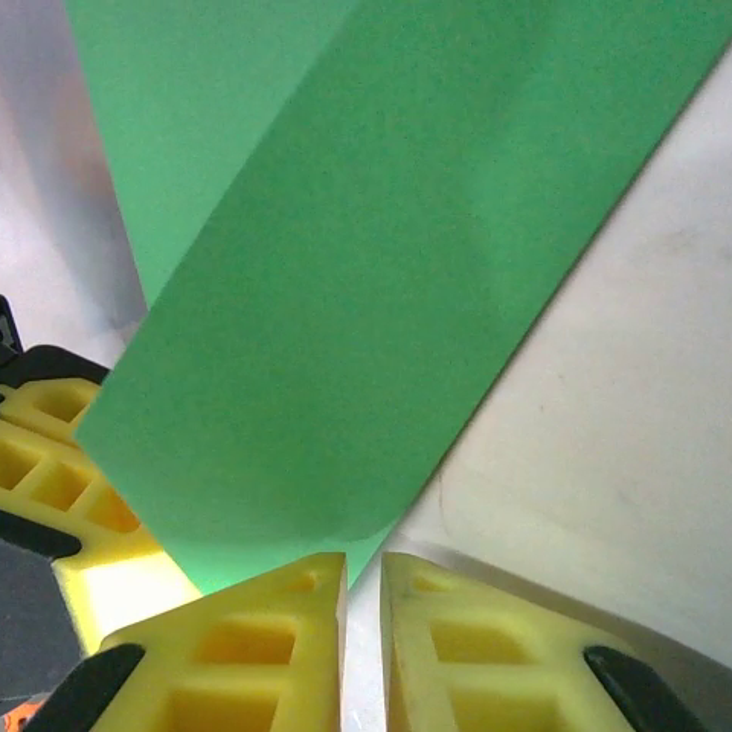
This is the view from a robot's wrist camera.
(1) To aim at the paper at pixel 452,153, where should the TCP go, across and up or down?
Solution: 0.9 centimetres right and 6.4 centimetres up.
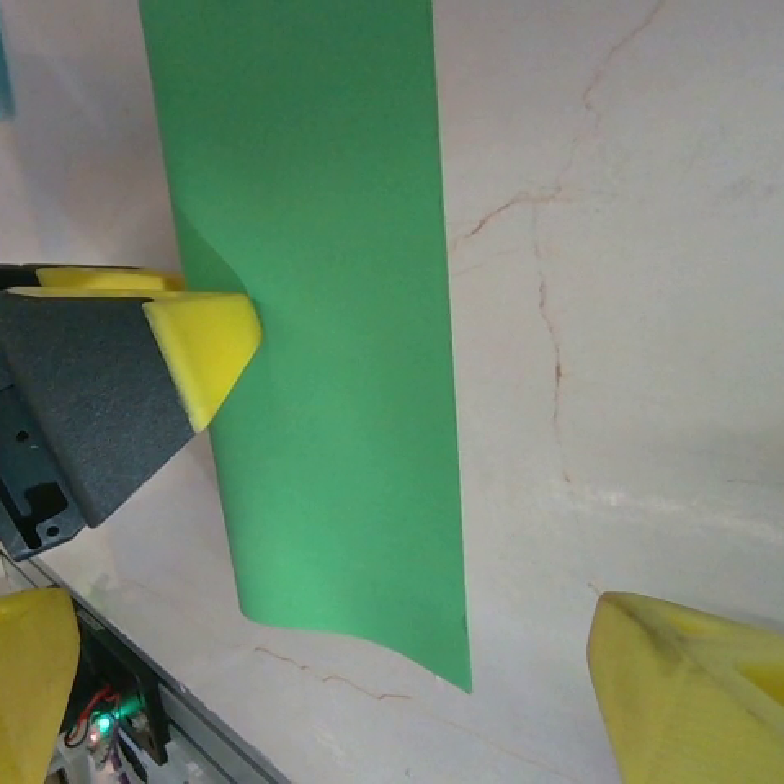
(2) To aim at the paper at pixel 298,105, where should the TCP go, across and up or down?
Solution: 1.0 centimetres left and 6.4 centimetres up.
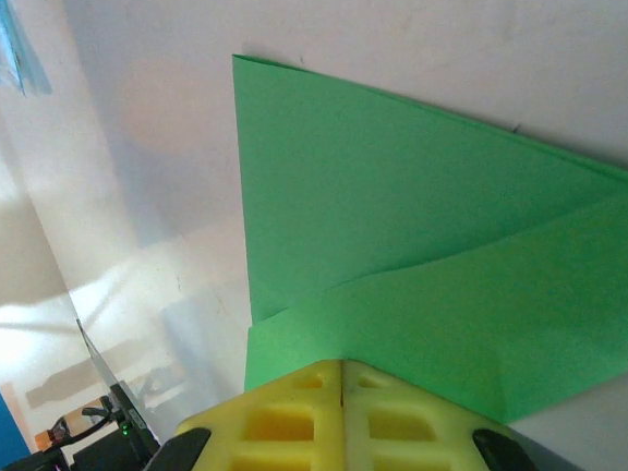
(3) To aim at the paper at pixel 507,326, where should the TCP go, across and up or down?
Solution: 2.2 centimetres right and 3.4 centimetres up.
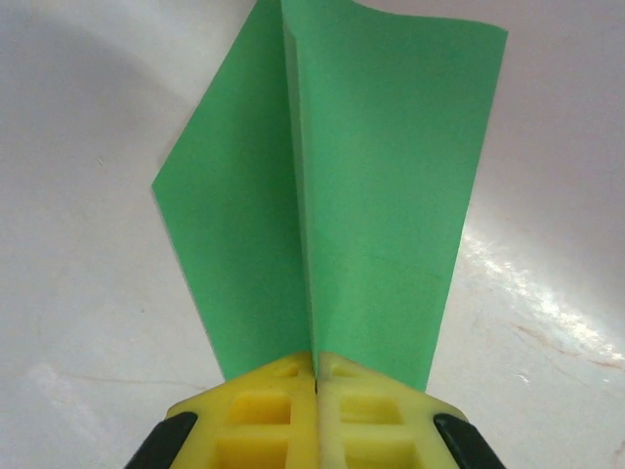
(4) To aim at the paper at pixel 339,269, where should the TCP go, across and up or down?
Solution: 0.7 centimetres right and 1.2 centimetres up.
